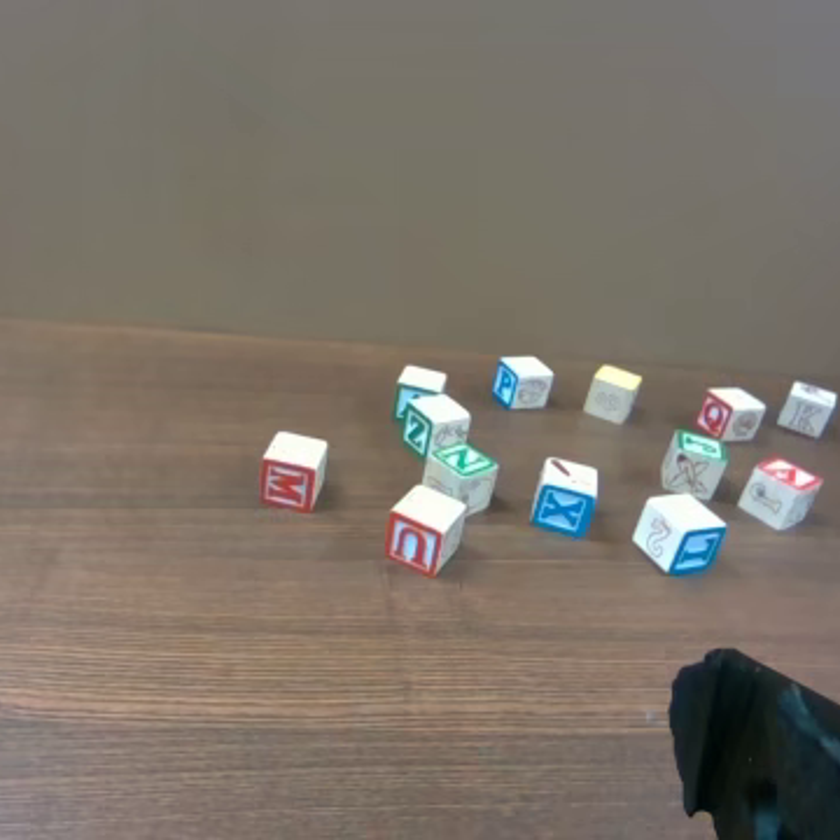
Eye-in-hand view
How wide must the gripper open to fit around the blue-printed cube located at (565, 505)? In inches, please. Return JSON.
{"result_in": 1.3}
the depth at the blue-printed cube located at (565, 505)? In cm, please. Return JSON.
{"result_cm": 42.1}
